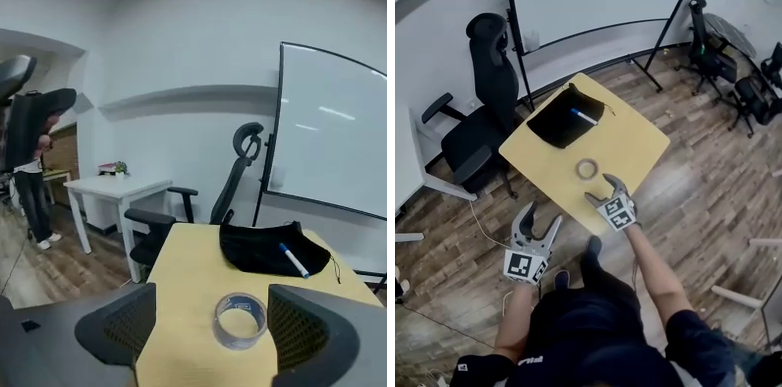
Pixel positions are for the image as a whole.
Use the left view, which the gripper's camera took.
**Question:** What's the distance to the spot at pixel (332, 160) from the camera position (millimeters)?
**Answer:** I'd say 563 millimeters.

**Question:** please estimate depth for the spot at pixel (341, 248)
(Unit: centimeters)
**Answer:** The camera is 79.5 centimeters from the spot at pixel (341, 248).

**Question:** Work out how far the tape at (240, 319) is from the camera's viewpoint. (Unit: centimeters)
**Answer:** About 19.4 centimeters.

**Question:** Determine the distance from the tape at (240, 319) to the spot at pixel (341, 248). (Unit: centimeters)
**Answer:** Roughly 128.0 centimeters in a straight line.

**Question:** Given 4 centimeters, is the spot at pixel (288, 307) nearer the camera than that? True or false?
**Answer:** false

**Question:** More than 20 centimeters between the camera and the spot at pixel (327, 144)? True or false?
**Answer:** true

